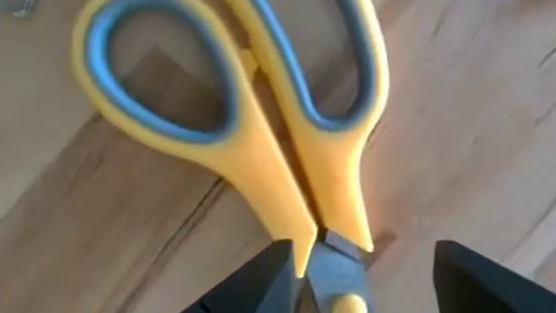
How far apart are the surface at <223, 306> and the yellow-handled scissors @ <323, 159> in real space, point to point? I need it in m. 0.064 m
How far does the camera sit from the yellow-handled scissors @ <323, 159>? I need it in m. 0.128 m
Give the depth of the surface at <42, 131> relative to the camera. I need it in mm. 131 mm
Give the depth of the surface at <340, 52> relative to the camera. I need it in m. 0.135 m
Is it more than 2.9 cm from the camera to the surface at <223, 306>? Yep
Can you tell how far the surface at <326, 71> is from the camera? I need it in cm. 13.5 cm
